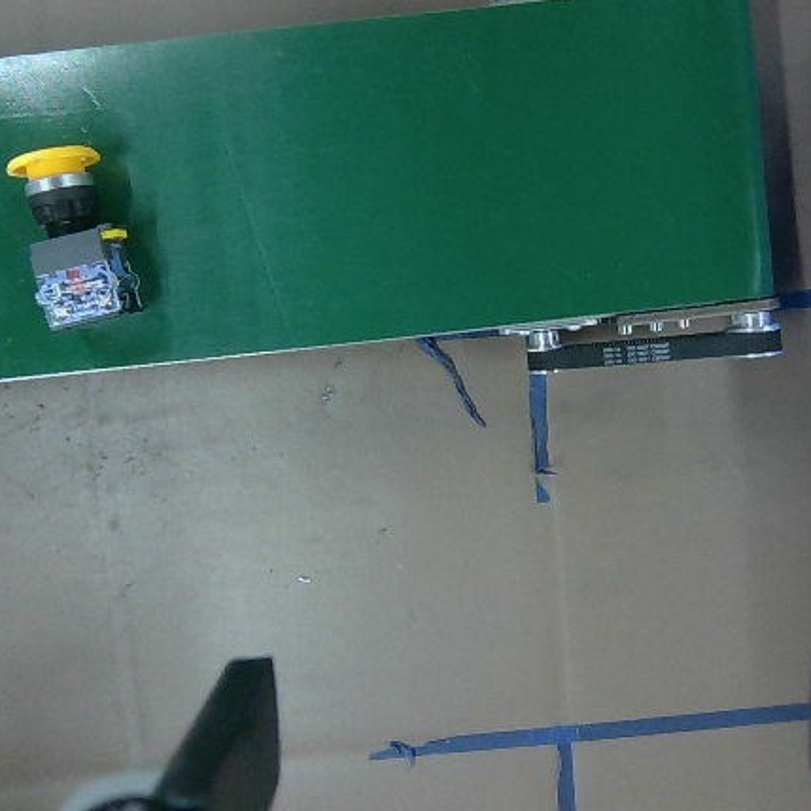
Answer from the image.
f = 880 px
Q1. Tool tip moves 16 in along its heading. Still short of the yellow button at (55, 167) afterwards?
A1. no

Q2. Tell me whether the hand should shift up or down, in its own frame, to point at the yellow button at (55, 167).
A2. up

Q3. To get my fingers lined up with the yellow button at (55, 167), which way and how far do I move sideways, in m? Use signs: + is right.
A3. -0.203

